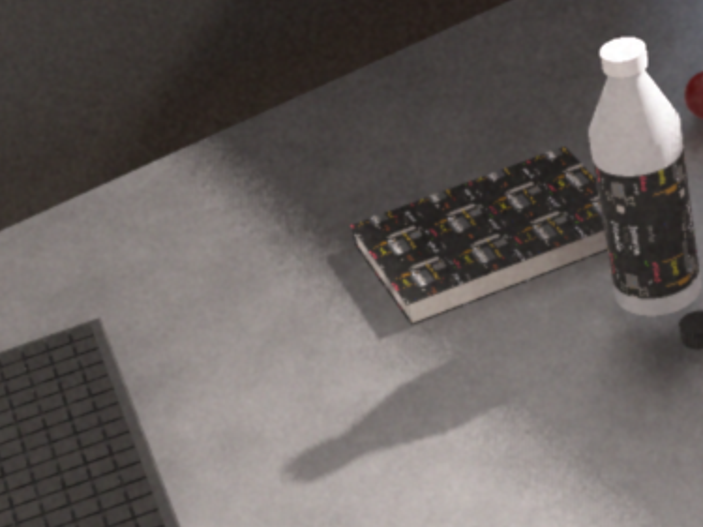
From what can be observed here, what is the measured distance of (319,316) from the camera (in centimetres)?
159.9

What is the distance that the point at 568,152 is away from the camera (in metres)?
1.68

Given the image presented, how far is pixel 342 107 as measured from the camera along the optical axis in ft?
6.08

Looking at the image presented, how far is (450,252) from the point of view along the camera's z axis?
62.91 inches

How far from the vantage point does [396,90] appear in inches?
73.12

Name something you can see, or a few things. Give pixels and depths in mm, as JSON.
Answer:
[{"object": "book", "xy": [484, 235], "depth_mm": 1607}, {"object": "bottle", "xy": [643, 188], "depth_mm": 1452}]

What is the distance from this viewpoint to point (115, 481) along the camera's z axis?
145.7 centimetres

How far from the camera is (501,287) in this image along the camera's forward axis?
1.58m

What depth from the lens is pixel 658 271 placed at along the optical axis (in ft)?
4.89
